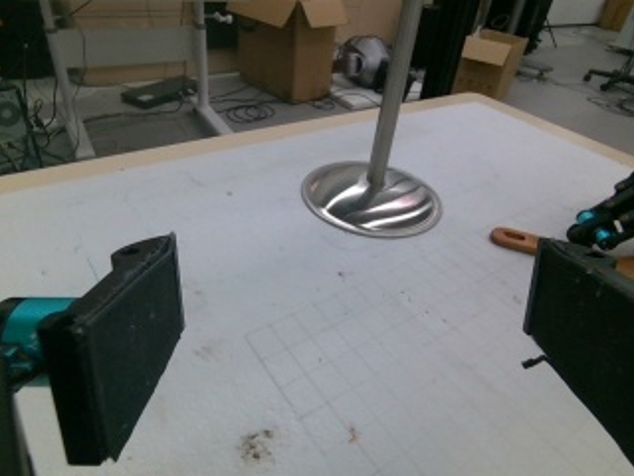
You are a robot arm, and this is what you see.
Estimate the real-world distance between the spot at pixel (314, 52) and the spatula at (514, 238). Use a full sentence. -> The spot at pixel (314, 52) and the spatula at (514, 238) are 212.6 centimeters apart.
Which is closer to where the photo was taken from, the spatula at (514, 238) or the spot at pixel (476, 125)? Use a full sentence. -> Between the spot at pixel (476, 125) and the spatula at (514, 238), the nearer to the camera turns out to be the spatula at (514, 238).
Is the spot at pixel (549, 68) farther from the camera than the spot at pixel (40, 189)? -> yes
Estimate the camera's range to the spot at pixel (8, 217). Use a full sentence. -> The estimated depth of the spot at pixel (8, 217) from the camera is 37.7 centimeters.
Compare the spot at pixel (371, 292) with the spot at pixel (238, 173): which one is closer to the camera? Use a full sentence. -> Between the spot at pixel (371, 292) and the spot at pixel (238, 173), the one that comes first in depth is the spot at pixel (371, 292).
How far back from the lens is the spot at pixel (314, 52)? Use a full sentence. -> The estimated depth of the spot at pixel (314, 52) from the camera is 228.9 centimeters.
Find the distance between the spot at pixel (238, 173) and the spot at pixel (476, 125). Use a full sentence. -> Measured in 3D, the distance from the spot at pixel (238, 173) to the spot at pixel (476, 125) is 39.6 centimeters.
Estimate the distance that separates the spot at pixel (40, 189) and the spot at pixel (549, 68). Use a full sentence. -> The distance of the spot at pixel (40, 189) from the spot at pixel (549, 68) is about 394.6 centimeters.
